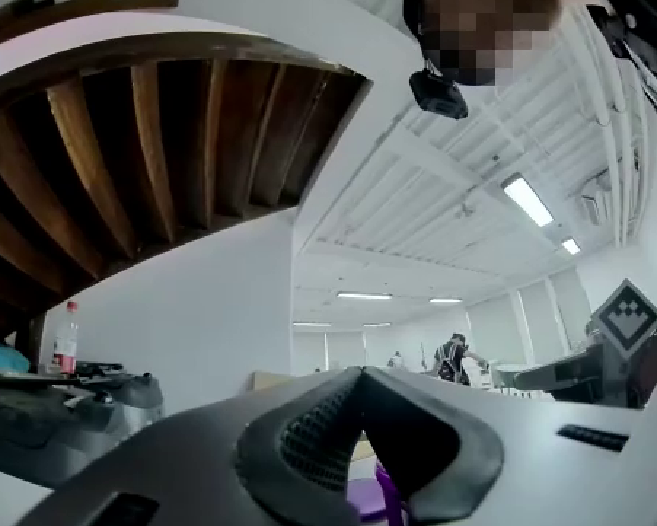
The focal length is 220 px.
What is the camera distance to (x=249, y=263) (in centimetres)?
166.1

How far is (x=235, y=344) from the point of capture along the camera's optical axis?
4.648 ft

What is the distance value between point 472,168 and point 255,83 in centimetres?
181.3

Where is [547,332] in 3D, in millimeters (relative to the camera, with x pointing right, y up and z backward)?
(4929, -1673, -3455)

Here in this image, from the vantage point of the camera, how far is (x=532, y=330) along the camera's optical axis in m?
3.77

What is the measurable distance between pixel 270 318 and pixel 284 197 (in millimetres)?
1031

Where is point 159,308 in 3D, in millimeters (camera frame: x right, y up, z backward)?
(-1088, -287, -1253)

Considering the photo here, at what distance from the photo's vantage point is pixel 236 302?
1.52m

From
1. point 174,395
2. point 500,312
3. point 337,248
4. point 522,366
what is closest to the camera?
point 174,395

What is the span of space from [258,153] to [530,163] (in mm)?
2047

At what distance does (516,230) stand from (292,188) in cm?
307.2

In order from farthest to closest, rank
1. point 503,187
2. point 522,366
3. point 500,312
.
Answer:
1. point 500,312
2. point 522,366
3. point 503,187

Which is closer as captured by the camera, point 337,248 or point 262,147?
point 262,147

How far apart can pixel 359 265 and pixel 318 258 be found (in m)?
0.67

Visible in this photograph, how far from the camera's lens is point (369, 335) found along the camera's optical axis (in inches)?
230.11

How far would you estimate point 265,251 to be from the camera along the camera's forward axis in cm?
176.1

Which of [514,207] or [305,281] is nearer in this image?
[514,207]

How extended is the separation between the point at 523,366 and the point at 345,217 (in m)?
5.37

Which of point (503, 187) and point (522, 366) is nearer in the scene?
point (503, 187)

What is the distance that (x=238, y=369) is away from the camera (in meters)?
1.36

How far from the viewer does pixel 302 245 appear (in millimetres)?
2406

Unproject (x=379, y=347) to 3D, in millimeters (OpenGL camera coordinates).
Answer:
(1324, -2282, -5556)

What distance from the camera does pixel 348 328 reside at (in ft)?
19.23
